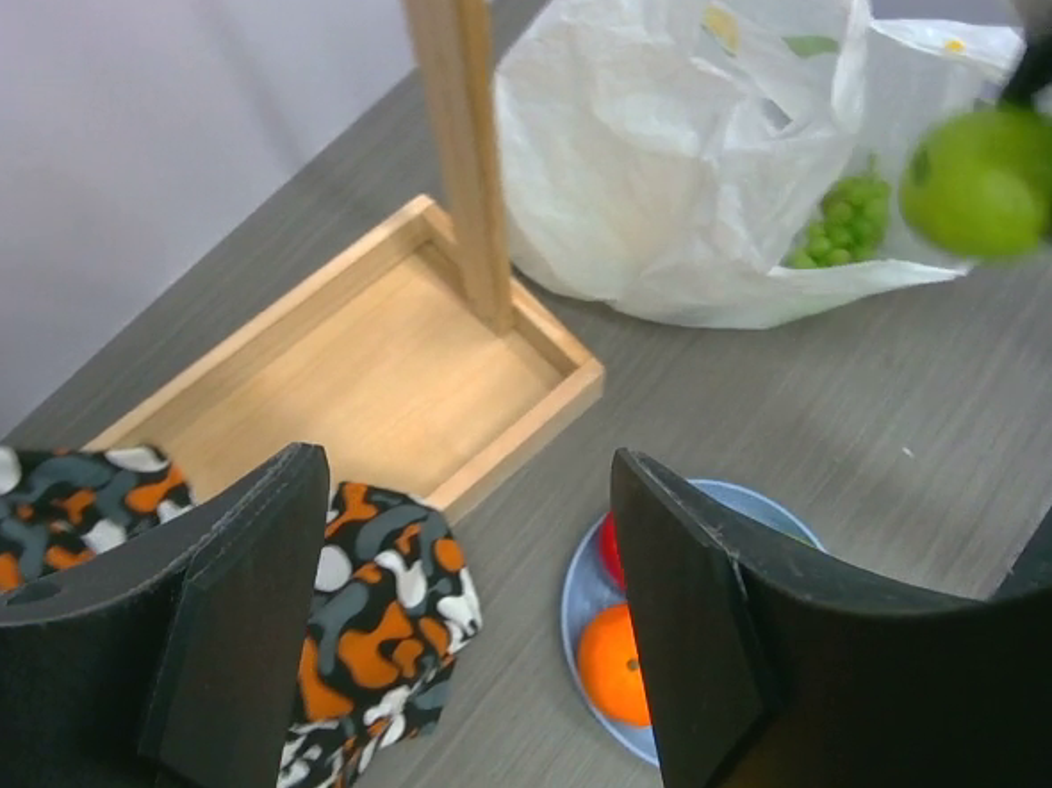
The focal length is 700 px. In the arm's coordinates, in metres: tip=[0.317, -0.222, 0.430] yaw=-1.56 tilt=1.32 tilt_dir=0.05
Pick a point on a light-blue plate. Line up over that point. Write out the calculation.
Light-blue plate: pixel (591, 591)
Going straight down, the gripper lands at: (548, 633)
Offset right in the picture ≈ 0.033 m
Offset up in the picture ≈ 0.027 m
Picture right, in the arm's axes = (cos(yaw), sin(yaw)) = (cos(-1.56), sin(-1.56)) = (0.011, -1.000)
Picture up, in the arm's axes = (-sin(yaw), cos(yaw)) = (1.000, 0.011)
Move = offset right × picture right + offset up × picture up = 0.033 × (0.011, -1.000) + 0.027 × (1.000, 0.011) = (0.027, -0.033) m
Goal = tip + move = (0.317, -0.222) + (0.027, -0.033) = (0.344, -0.255) m
Length of the move = √(0.027² + (-0.033)²) = 0.043 m
Lined up already (within 0.02 m)? 0.043 ≥ 0.02, so no
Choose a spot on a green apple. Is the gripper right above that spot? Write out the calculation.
Green apple: pixel (974, 195)
Going straight down, the gripper lands at: (548, 633)
Offset right in the picture ≈ 0.217 m
Offset up in the picture ≈ 0.166 m
Picture right, in the arm's axes = (cos(yaw), sin(yaw)) = (cos(-1.56), sin(-1.56)) = (0.011, -1.000)
Picture up, in the arm's axes = (-sin(yaw), cos(yaw)) = (1.000, 0.011)
Move = offset right × picture right + offset up × picture up = 0.217 × (0.011, -1.000) + 0.166 × (1.000, 0.011) = (0.168, -0.215) m
Goal = tip + move = (0.317, -0.222) + (0.168, -0.215) = (0.485, -0.437) m
Length of the move = √(0.168² + (-0.215)²) = 0.273 m
Lined up (within 0.02 m)? 0.273 ≥ 0.02, so no
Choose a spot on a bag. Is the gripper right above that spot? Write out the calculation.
Bag: pixel (698, 84)
Going straight down, the gripper lands at: (548, 633)
Offset right in the picture ≈ 0.107 m
Offset up in the picture ≈ 0.269 m
Picture right, in the arm's axes = (cos(yaw), sin(yaw)) = (cos(-1.56), sin(-1.56)) = (0.011, -1.000)
Picture up, in the arm's axes = (-sin(yaw), cos(yaw)) = (1.000, 0.011)
Move = offset right × picture right + offset up × picture up = 0.107 × (0.011, -1.000) + 0.269 × (1.000, 0.011) = (0.270, -0.104) m
Goal = tip + move = (0.317, -0.222) + (0.270, -0.104) = (0.587, -0.326) m
Length of the move = √(0.270² + (-0.104)²) = 0.289 m
Lined up (within 0.02 m)? 0.289 ≥ 0.02, so no
